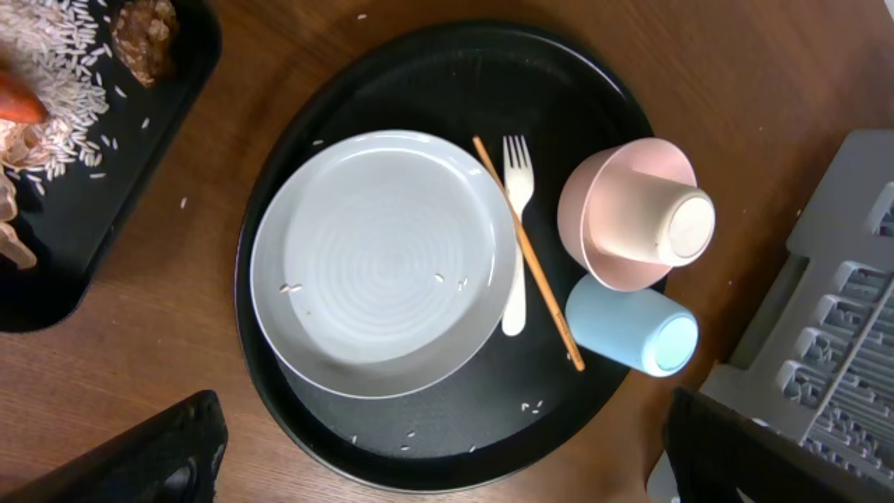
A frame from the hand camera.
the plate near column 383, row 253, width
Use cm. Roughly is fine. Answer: 19 cm
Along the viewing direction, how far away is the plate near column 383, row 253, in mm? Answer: 322 mm
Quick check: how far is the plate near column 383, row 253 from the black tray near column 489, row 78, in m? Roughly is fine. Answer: 0.15 m
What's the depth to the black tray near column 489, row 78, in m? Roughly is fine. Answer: 0.32 m
